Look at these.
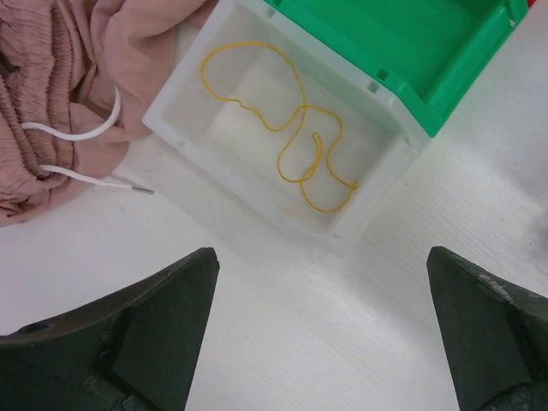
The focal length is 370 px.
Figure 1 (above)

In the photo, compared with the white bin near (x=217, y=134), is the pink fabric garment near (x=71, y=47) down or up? Up.
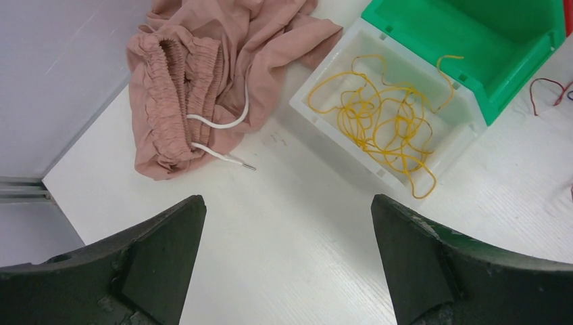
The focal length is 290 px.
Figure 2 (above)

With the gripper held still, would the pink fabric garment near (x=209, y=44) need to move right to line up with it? Yes.
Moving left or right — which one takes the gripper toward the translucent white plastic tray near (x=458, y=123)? Right.
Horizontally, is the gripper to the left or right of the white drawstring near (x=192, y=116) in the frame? Right.
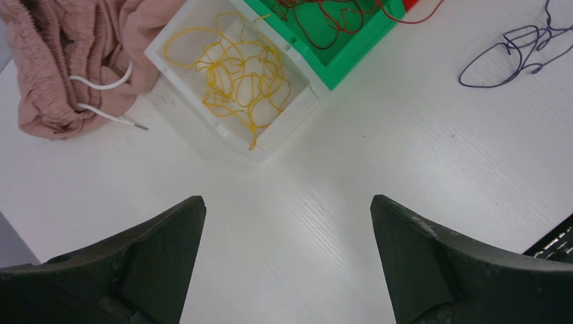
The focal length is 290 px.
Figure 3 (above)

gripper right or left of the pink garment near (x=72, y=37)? Right.
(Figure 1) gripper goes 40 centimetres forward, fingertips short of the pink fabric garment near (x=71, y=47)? No.
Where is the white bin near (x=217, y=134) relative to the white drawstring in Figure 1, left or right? Right.
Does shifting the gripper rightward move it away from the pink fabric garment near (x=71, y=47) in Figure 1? Yes.
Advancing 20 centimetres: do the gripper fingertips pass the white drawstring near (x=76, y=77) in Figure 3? No.
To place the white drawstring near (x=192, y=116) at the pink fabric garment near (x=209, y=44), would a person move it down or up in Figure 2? Up.
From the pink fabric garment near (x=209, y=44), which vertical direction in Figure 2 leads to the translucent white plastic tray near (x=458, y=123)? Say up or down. Down.
